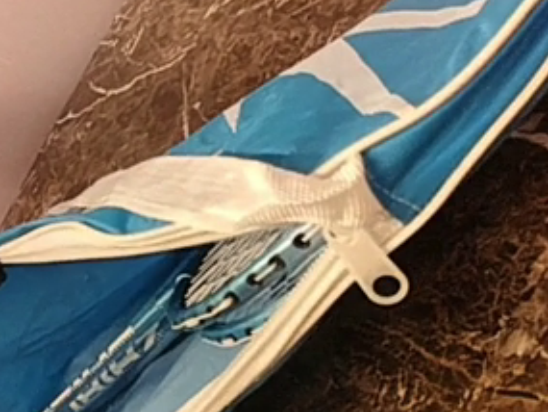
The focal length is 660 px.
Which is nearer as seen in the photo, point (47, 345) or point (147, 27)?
point (47, 345)

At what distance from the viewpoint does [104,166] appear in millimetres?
587

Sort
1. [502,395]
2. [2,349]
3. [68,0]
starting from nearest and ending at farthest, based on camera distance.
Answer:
[502,395]
[2,349]
[68,0]

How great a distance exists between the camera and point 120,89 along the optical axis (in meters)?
0.663

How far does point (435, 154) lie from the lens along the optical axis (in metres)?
0.141

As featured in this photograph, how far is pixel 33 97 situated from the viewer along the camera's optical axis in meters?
0.814

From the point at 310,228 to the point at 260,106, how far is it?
55 mm

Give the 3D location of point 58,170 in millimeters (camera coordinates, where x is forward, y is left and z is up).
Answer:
(682, 231, 38)

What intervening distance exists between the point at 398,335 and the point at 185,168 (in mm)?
139

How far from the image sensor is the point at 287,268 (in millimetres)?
167

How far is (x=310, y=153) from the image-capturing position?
15.5 cm

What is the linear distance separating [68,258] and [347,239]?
0.100m

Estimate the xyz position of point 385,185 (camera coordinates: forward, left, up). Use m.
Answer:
(0.143, -0.024, 0.004)

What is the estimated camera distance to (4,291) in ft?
0.872

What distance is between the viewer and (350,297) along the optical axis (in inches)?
11.62

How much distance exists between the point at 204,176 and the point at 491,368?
13.6 centimetres

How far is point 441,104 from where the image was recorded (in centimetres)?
13.8

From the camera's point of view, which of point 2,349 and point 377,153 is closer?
point 377,153

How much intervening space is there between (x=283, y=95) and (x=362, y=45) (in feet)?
0.092

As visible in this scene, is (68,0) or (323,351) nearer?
(323,351)

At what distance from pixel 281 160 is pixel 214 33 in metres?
0.418

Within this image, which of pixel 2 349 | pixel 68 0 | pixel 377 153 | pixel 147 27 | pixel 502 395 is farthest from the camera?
pixel 68 0

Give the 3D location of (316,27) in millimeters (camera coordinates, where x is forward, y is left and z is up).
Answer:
(432, -29, 119)
